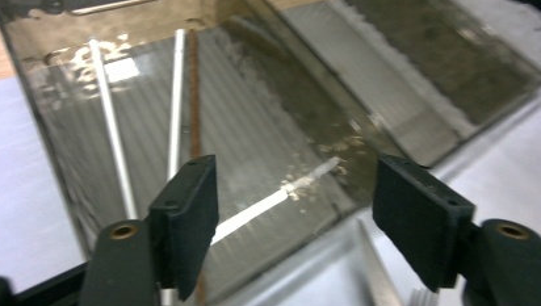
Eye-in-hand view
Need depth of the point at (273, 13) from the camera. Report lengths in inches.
8.6 in.

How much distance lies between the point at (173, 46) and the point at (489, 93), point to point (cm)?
30.0 cm.

